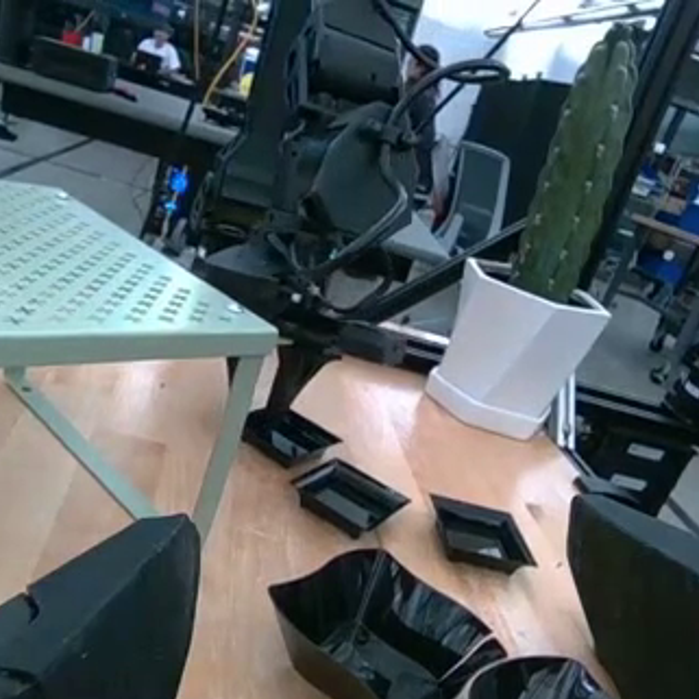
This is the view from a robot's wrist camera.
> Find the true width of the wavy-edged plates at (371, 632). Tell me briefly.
Measured across, the wavy-edged plates at (371, 632) comes to 9cm.
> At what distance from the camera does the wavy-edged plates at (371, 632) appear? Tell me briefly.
The depth of the wavy-edged plates at (371, 632) is 36cm.
